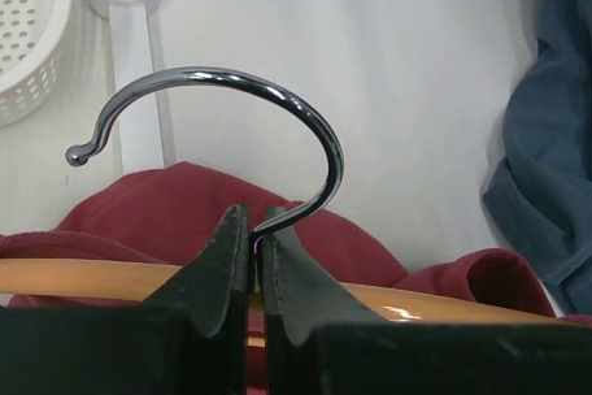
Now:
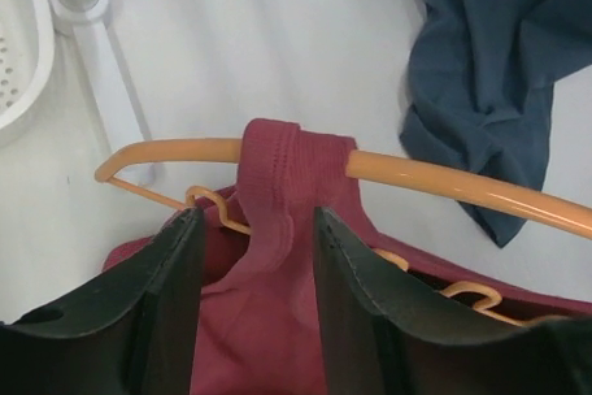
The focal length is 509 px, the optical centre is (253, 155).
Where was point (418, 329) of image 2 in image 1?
on the gripper
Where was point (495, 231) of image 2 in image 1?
out of view
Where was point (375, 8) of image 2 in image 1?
[473, 37]
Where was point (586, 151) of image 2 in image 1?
out of view
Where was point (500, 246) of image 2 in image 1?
out of view
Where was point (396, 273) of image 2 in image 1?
on the gripper
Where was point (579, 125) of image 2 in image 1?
out of view
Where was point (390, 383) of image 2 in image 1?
on the gripper
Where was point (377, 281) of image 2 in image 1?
on the gripper
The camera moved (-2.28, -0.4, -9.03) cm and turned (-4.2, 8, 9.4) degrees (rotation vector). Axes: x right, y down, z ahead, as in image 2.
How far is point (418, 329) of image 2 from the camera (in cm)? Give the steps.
Match in image 1: it moves with the camera, so can't triangulate
Depth by eye ≈ 6.4 cm
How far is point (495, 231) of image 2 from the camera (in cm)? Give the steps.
Match in image 1: out of view, so can't triangulate
Depth by eye ≈ 48.4 cm
